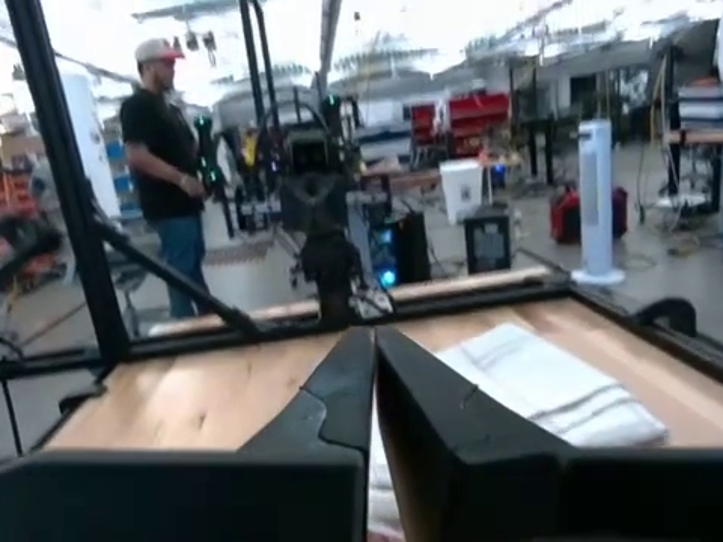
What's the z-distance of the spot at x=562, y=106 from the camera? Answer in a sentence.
The distance between the lens and the spot at x=562, y=106 is 4419 millimetres.

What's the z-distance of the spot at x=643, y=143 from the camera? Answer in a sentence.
The distance between the lens and the spot at x=643, y=143 is 4400 millimetres.

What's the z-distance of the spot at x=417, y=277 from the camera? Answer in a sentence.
The distance between the lens and the spot at x=417, y=277 is 2879 millimetres.

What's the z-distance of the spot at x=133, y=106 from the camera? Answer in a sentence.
The distance between the lens and the spot at x=133, y=106 is 2240 millimetres.

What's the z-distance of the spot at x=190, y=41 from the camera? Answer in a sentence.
The distance between the lens and the spot at x=190, y=41 is 3993 millimetres.

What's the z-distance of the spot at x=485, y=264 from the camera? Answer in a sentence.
The distance between the lens and the spot at x=485, y=264 is 2751 millimetres.

